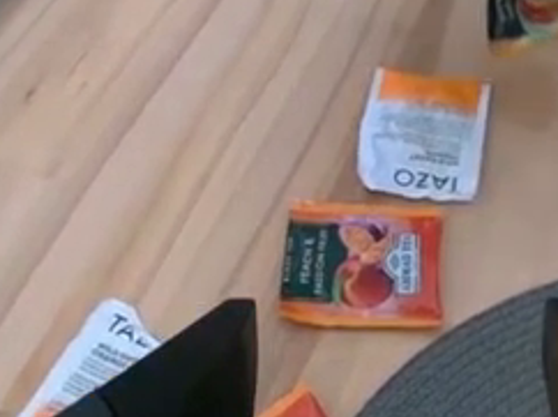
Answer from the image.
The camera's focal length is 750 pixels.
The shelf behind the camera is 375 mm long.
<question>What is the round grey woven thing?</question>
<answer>It looks like a woven placemat.</answer>
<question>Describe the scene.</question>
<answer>Several tea sachets lie scattered on a light wooden surface, some mostly white and others orange with fruit pictures. Part of a round grey woven mat shows at the lower right. Dark gripper fingers reach in from the bottom and right edges.</answer>
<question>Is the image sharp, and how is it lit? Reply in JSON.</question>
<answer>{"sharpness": "slightly blurry", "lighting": "bright enough to see clearly"}</answer>
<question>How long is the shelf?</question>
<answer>The shelf is 375 mm long.</answer>
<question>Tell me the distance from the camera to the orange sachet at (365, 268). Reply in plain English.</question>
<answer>The z-distance from the camera to the orange sachet at (365, 268) is 0.36 meters.</answer>
